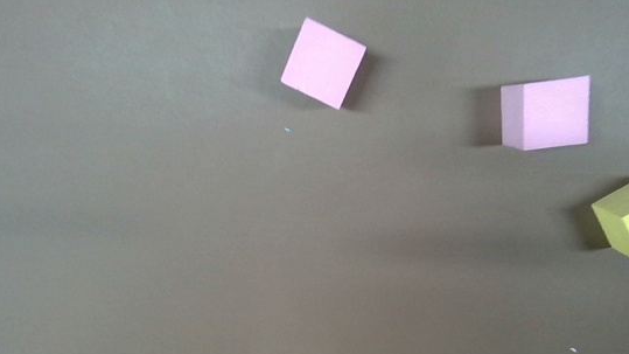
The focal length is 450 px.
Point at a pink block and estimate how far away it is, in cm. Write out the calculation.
Pixel: (323, 63)
Edges: (308, 94), (337, 32)
Size in the image = sqrt((337 - 308)^2 + (94 - 32)^2) = 68 px
True size ≈ 5.9 cm
Distance = focal length * true size / size in the image = 450 * 5.9 / 68 = 39.0 cm
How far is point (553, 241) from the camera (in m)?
0.52
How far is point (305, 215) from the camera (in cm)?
51.6
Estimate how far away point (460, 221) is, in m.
0.51
